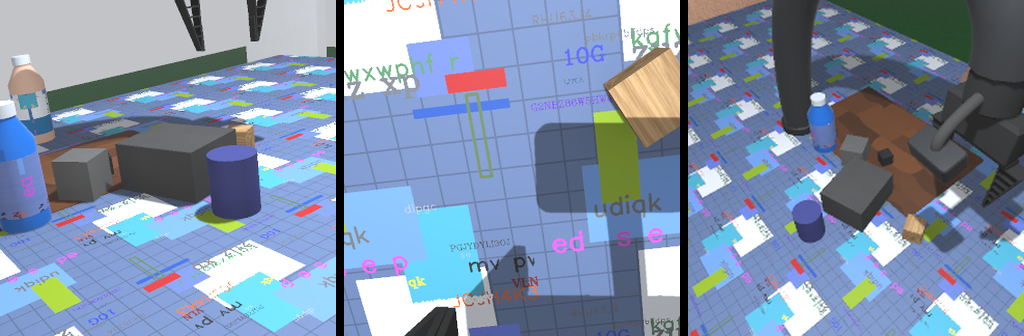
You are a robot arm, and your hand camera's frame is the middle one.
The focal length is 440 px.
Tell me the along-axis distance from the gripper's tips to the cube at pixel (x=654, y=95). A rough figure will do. 0.10 m
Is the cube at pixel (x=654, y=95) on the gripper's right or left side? Right
